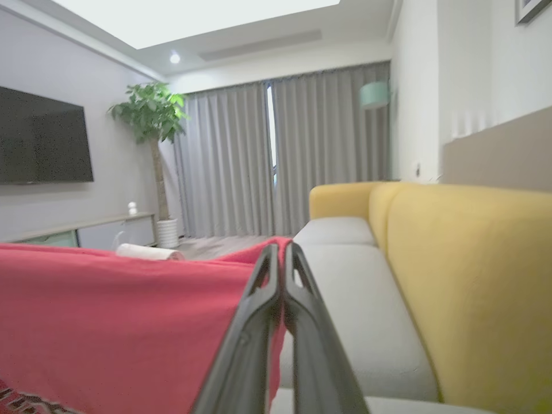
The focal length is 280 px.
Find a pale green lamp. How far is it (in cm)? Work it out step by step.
Pixel: (375, 91)
Opposite edges: (360, 98), (388, 93)
Size in the image = √((388 - 360)² + (98 - 93)²) = 28 px
Real size ≈ 27.5 cm
Distance from the camera = focal length × real size / size in the image = 280 × 27.5 / 28 = 275.0 cm
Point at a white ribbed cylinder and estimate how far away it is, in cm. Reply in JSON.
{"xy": [168, 233], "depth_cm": 340.8}
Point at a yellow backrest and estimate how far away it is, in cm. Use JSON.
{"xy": [518, 263], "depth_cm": 45.0}
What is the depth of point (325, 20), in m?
2.84
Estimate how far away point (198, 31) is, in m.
2.92
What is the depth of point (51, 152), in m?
2.28
